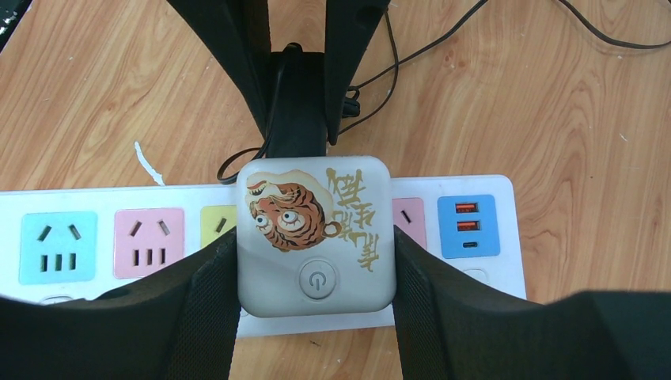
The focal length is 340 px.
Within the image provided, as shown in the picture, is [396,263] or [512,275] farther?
[512,275]

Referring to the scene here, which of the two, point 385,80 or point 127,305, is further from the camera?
point 385,80

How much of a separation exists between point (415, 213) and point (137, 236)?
14.4 centimetres

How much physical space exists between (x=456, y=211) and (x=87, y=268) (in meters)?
0.19

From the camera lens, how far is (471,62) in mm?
242

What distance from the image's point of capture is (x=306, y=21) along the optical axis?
0.23 meters

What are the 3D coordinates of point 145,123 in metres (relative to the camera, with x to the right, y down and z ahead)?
(-0.116, -0.040, 0.210)

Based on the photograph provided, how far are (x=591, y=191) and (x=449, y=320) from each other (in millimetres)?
227

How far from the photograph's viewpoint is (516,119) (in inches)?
9.37

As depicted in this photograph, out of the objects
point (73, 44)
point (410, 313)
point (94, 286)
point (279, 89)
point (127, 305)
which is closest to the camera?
point (127, 305)

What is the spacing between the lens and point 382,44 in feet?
0.78

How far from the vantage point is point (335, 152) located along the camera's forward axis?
0.721 ft

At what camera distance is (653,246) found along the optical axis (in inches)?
9.12

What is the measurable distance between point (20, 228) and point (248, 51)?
0.15 metres

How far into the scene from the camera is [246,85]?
128 millimetres

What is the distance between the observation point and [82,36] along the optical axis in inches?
8.50

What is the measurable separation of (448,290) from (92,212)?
6.89 inches

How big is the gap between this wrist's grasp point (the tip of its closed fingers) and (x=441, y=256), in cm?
7.4

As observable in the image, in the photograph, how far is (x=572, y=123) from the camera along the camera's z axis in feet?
0.80

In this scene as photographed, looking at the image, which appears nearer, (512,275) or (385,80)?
(512,275)

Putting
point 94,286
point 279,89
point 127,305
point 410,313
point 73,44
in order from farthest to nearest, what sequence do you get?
point 73,44, point 94,286, point 279,89, point 410,313, point 127,305

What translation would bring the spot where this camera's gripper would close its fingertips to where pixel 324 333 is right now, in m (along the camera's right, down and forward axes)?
(0.001, 0.066, 0.051)

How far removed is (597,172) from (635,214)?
39 mm

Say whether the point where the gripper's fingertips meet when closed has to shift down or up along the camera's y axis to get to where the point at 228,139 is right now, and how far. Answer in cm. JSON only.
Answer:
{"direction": "up", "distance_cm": 5.0}

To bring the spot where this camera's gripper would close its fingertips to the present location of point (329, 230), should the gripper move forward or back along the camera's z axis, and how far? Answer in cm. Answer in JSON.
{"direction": "back", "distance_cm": 2.9}

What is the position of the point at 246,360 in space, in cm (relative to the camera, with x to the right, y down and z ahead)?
(-4.9, 9.8, 19.3)

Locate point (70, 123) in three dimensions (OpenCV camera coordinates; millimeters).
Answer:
(-160, -40, 206)
